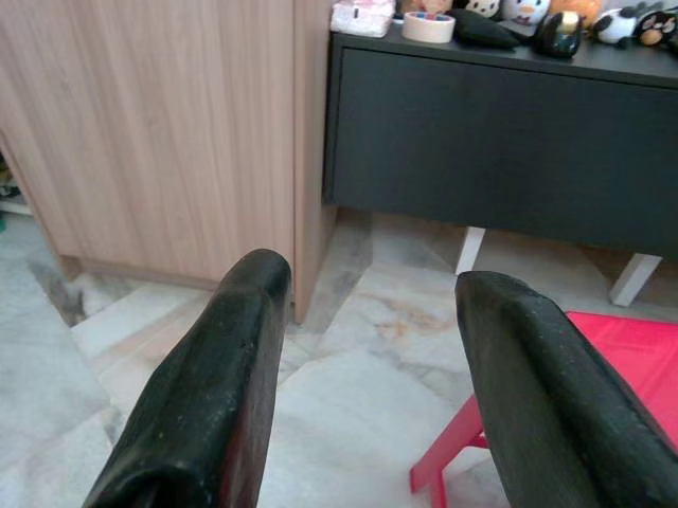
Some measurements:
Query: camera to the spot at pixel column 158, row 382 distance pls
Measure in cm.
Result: 6.1 cm
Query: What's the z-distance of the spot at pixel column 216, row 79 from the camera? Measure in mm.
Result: 657 mm
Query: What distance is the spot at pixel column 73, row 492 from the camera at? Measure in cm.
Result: 67.3 cm
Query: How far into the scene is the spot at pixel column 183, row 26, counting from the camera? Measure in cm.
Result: 61.7 cm
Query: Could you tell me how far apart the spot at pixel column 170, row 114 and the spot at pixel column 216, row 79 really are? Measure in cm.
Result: 11.2 cm
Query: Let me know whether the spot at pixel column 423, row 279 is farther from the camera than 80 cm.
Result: yes
